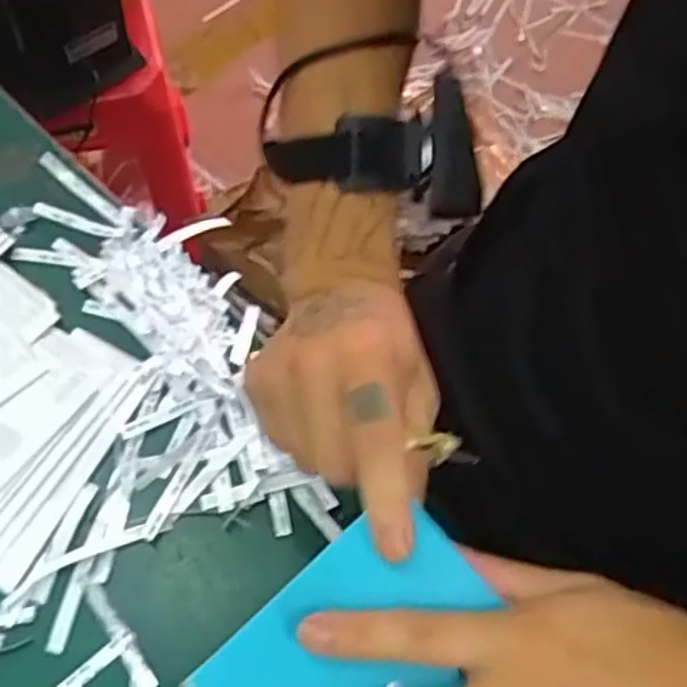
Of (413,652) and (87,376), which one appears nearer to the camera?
(413,652)

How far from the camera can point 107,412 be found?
22.16 inches

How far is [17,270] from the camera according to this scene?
601 mm

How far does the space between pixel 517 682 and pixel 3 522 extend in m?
0.37

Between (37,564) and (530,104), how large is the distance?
151.0 cm

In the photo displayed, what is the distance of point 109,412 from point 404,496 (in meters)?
0.31

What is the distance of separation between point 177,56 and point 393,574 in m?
1.58

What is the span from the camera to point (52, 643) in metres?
0.50

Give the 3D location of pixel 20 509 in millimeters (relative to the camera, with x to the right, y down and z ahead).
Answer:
(-222, 115, 531)

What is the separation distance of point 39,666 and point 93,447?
146mm

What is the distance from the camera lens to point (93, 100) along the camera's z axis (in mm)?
1012

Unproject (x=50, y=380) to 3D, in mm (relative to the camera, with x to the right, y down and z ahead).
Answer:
(-212, 28, 562)

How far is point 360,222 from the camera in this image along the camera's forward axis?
0.38 metres

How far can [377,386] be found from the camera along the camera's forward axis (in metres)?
0.33

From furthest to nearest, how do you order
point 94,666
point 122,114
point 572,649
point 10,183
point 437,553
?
point 122,114 → point 10,183 → point 94,666 → point 437,553 → point 572,649

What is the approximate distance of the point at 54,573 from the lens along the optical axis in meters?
0.51

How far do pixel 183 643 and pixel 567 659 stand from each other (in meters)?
0.30

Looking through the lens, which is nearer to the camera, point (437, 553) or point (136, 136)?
point (437, 553)

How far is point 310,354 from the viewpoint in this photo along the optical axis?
0.34 metres

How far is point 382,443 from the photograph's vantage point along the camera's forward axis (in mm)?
320

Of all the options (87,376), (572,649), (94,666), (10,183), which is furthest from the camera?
(10,183)

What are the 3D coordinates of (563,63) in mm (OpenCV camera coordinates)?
(477, -611, 1816)

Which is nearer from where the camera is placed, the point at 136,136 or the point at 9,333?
the point at 9,333
